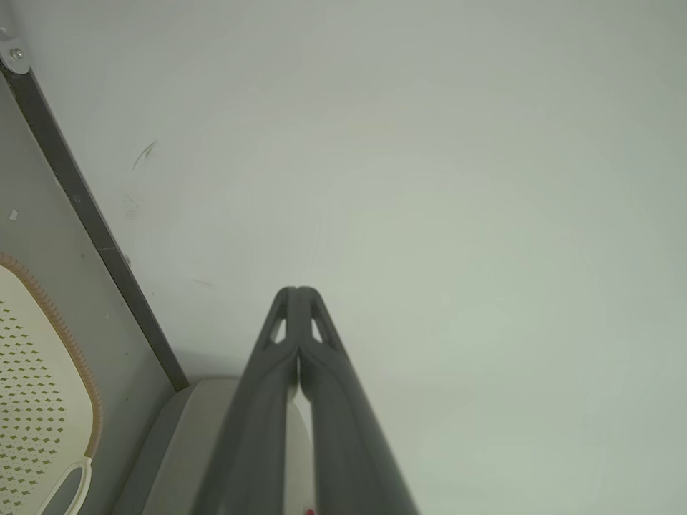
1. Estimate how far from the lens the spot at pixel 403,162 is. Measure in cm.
48.4
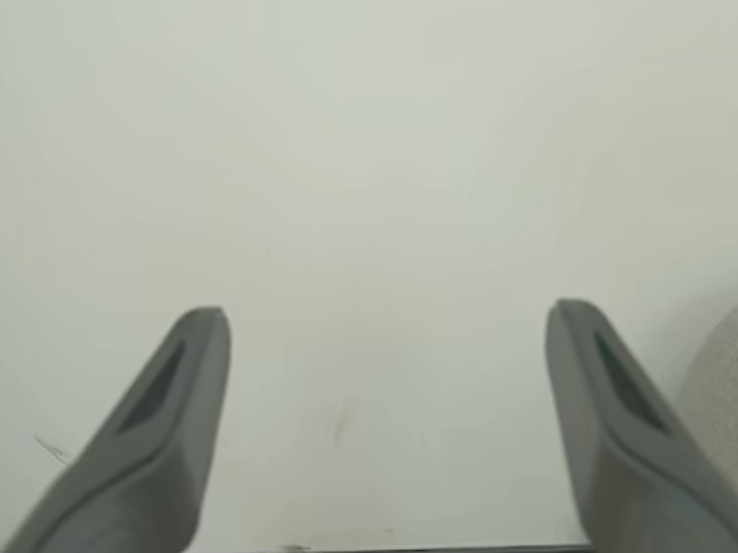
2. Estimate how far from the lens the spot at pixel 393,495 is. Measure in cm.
65.8
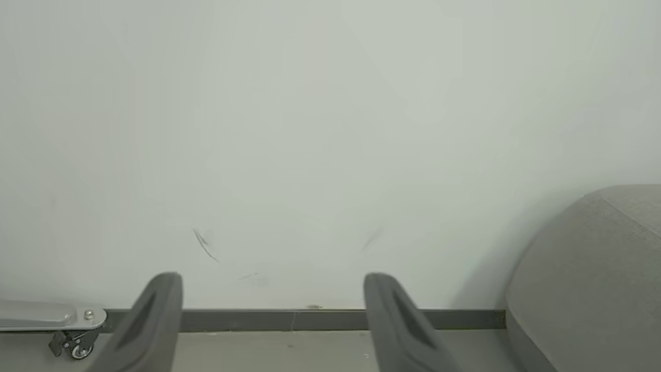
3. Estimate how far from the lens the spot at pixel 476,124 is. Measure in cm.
65.4
